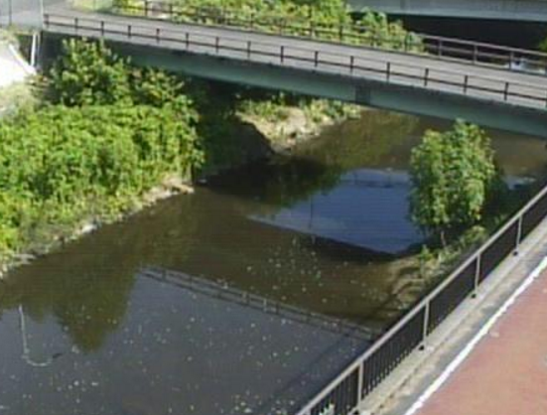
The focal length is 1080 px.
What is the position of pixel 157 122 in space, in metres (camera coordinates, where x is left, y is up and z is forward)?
(3.09, 2.25, 28.70)

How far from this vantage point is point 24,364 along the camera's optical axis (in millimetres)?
20115

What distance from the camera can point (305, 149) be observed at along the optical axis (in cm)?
3326

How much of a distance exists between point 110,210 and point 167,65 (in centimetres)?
578

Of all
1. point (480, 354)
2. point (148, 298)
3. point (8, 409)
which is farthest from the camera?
point (148, 298)

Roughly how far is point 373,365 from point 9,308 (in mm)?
11830

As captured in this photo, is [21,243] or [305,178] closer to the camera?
[21,243]

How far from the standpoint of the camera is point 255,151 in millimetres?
32141

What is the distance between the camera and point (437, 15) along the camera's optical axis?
4187 cm

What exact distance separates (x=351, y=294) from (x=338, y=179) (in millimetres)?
8011

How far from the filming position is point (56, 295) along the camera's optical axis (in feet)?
76.2

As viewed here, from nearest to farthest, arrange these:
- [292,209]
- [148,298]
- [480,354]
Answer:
[480,354] < [148,298] < [292,209]

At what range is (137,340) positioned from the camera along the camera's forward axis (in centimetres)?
2116

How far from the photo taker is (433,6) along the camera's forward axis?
41432 mm

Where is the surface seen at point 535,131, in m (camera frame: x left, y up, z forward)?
(-6.14, 1.78, 25.42)

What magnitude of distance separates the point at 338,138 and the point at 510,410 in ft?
72.9

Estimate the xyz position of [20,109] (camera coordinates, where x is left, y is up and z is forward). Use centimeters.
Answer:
(697, 269, 2970)

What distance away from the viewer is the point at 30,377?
19520mm

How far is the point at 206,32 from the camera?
107 feet

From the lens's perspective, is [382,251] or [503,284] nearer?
[503,284]

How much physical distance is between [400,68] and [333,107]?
25.7 ft

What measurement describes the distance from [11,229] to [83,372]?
18.2 feet
